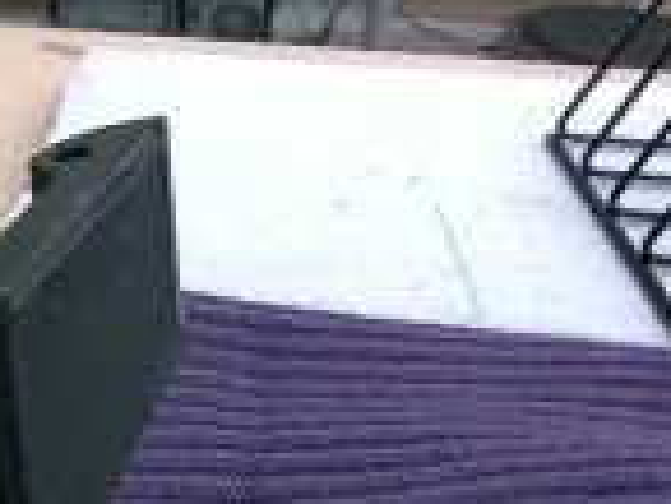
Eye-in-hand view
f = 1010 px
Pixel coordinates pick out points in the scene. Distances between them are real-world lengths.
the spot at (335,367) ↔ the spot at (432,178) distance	0.141 metres
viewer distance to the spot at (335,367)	0.231 metres
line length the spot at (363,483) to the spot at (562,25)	1.219 metres
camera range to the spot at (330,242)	0.313 metres
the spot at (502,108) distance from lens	0.423 metres
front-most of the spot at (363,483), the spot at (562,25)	The spot at (363,483)
